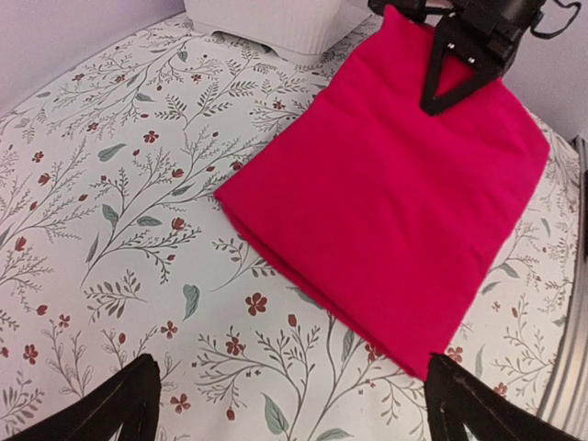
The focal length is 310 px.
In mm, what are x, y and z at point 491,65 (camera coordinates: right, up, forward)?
(164, 123, 199)

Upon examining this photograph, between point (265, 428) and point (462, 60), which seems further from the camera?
point (462, 60)

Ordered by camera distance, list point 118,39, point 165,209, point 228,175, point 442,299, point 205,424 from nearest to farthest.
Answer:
point 205,424 → point 442,299 → point 165,209 → point 228,175 → point 118,39

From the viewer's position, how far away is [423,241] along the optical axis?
0.796 ft

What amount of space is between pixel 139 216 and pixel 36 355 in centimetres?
15.2

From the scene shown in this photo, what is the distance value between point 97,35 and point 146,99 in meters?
0.208

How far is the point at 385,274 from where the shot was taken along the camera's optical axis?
234 millimetres

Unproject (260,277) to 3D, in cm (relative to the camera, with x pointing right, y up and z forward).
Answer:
(-2.4, -4.7, 23.6)

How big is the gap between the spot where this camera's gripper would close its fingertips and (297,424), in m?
0.130

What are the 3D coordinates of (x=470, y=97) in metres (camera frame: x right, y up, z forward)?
(0.157, 0.104, 0.230)

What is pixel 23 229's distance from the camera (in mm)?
226

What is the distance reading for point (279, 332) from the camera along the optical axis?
0.217m

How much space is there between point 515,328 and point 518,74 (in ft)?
1.593

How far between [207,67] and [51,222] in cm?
26.0

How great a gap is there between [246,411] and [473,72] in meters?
0.322

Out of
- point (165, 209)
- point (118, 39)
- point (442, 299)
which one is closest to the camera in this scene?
point (442, 299)

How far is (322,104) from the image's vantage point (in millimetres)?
280

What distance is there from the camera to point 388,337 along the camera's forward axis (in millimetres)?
214

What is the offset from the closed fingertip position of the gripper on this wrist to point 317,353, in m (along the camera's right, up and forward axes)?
(0.018, -0.047, 0.119)

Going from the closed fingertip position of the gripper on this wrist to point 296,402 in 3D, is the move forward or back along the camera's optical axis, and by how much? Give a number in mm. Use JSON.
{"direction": "forward", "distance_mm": 99}

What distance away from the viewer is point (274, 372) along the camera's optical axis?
0.202 meters

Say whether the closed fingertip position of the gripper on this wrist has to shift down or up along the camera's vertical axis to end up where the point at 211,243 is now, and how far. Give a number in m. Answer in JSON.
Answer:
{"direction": "up", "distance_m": 0.030}

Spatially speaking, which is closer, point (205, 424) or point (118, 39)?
point (205, 424)

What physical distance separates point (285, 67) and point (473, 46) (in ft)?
0.783

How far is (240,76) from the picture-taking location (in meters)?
0.355

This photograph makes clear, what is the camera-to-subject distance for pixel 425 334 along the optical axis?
0.710ft

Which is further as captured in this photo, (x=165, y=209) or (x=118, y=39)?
(x=118, y=39)
